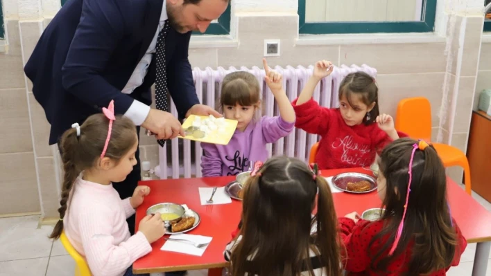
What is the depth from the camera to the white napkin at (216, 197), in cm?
206.8
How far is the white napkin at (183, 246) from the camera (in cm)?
171.3
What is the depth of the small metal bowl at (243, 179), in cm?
219.1
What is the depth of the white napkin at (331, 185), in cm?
215.3
